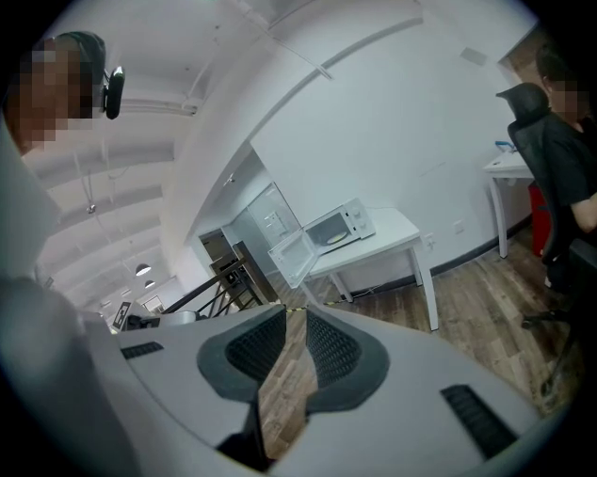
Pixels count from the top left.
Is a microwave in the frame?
Yes
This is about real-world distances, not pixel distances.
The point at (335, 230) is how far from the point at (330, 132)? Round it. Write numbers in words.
Eighty-seven centimetres
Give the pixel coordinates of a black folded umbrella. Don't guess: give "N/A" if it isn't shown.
N/A
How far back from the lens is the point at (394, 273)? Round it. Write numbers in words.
One hundred twenty-six centimetres
